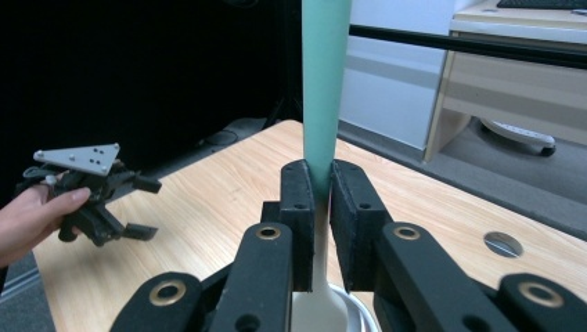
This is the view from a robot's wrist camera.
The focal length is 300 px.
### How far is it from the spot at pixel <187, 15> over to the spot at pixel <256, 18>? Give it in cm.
about 43.0 cm

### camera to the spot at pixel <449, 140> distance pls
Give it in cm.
about 181.0 cm

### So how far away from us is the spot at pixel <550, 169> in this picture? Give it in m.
about 1.565 m

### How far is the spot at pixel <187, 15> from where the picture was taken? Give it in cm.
about 141.1 cm

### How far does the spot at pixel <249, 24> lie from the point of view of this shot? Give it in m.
about 1.685 m

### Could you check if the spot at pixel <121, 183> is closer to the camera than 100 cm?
yes

